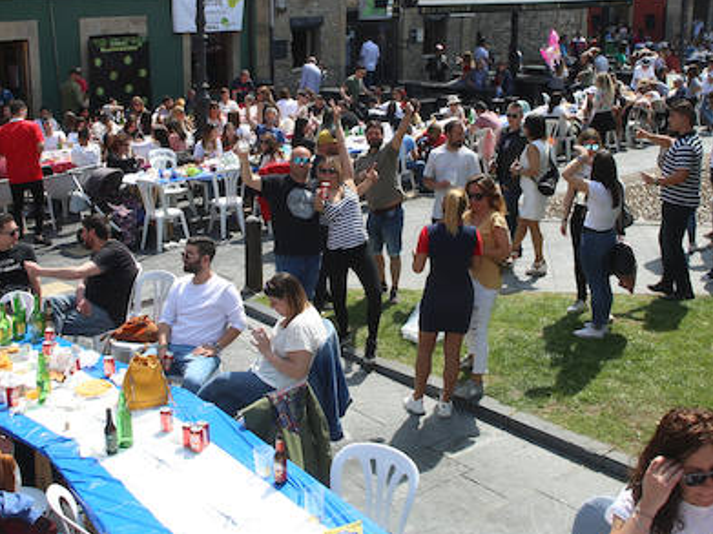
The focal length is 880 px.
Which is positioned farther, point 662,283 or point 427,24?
point 427,24

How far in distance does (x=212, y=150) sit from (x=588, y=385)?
698 centimetres

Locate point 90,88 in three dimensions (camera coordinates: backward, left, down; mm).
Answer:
(-17549, 5426, -3655)

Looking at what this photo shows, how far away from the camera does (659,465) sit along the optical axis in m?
3.13

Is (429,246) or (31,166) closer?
(429,246)

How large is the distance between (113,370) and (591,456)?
10.4 ft

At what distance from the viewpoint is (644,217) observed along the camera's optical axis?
12.2m

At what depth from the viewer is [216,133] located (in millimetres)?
12273

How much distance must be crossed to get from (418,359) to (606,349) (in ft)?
6.36

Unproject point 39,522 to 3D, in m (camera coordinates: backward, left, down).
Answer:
(-3.97, 1.39, 1.10)

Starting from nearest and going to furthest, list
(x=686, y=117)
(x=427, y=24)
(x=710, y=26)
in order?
(x=686, y=117)
(x=427, y=24)
(x=710, y=26)

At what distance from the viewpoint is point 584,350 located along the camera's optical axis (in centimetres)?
761

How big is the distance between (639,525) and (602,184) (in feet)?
15.3

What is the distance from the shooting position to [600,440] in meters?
6.19

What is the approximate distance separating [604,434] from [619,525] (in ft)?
9.81

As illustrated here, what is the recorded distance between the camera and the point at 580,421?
21.1 ft

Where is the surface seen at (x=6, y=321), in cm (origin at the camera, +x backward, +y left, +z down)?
(-618, 245, 37)

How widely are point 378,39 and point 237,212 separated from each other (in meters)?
12.5

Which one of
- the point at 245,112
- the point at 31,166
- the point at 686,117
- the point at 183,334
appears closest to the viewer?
the point at 183,334

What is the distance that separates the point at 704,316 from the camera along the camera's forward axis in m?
8.36

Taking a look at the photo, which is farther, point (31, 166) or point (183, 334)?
point (31, 166)

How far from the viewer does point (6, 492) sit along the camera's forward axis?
13.8 feet

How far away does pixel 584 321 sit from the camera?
27.1 feet
